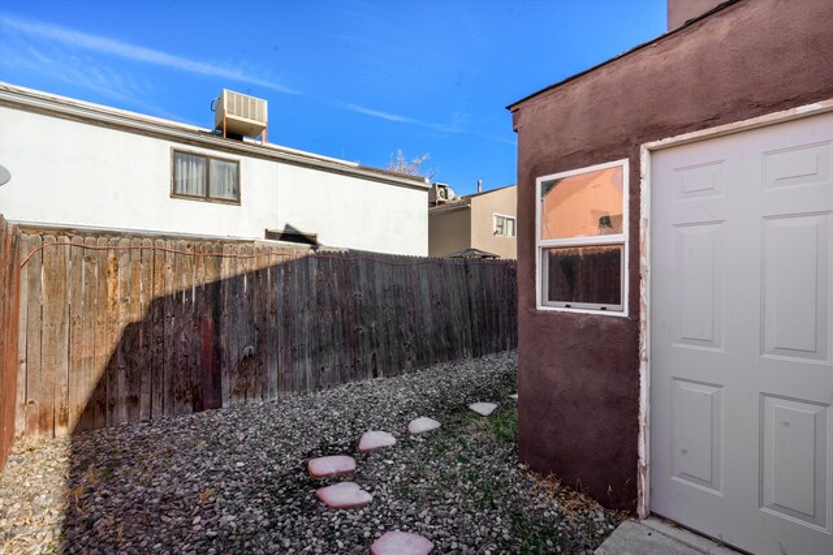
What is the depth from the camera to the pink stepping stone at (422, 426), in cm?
409.0
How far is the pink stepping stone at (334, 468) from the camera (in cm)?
318.0
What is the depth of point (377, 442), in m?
3.719
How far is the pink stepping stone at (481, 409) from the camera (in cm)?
463.5
